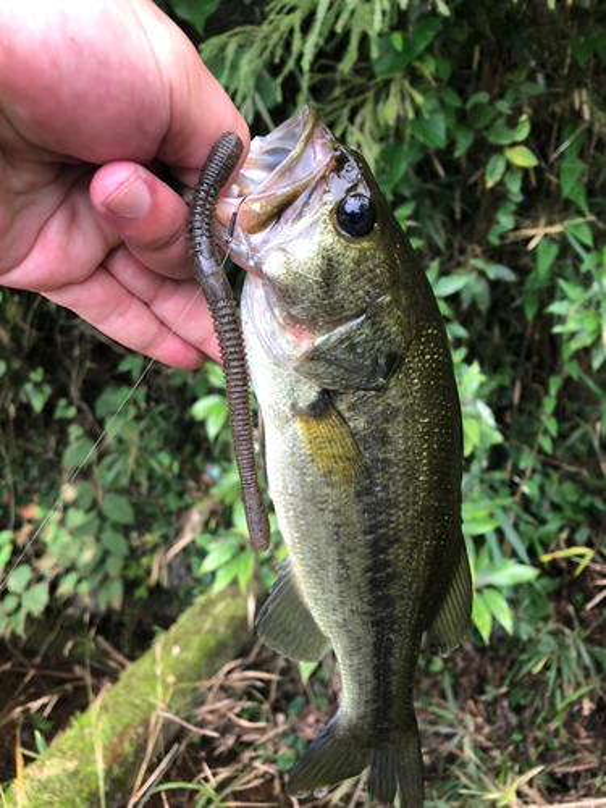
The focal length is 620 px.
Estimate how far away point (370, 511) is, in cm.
20.3
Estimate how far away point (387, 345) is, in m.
0.186
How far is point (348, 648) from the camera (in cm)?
22.6
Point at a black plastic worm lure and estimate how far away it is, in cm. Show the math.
Location: (227, 324)
Endpoints: (214, 146), (256, 547)
Size in pixels = sqrt((256 - 214)^2 + (547 - 146)^2) = 403 px
True size: about 11.3 cm
Distance = focal length * true size / size in pixels = 620 * 11.3 / 403 = 17.4 cm
